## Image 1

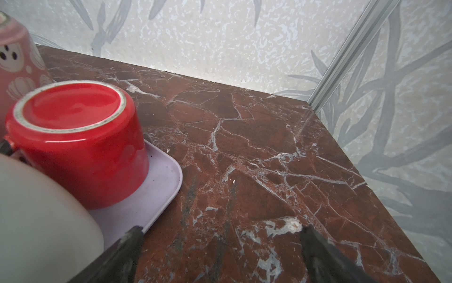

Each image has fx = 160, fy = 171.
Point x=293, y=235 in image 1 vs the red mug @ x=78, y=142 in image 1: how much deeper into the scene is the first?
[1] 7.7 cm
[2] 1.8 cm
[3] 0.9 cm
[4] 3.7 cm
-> [1]
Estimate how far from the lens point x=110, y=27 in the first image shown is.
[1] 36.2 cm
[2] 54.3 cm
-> [1]
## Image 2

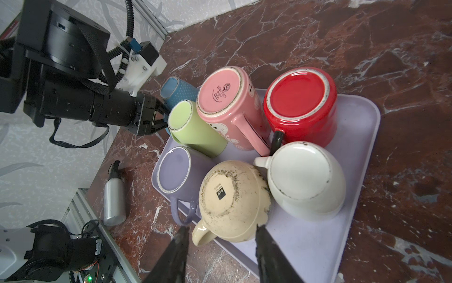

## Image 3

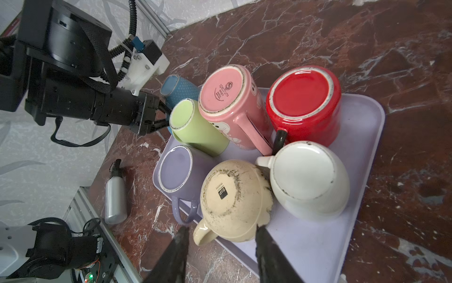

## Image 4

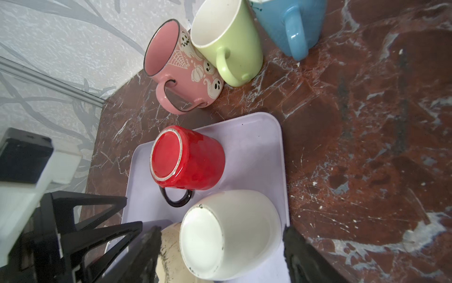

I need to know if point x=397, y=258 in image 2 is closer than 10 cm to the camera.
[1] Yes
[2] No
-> [2]
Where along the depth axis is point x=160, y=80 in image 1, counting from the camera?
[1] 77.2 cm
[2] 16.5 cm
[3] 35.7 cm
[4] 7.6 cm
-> [3]
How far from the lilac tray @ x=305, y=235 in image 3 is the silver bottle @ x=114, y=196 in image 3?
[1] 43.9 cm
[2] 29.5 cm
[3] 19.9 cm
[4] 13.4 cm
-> [1]
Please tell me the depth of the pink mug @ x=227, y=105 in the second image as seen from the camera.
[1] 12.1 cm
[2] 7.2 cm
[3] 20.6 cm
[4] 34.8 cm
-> [3]
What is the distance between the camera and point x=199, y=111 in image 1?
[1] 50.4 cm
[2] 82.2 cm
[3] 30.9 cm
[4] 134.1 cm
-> [3]
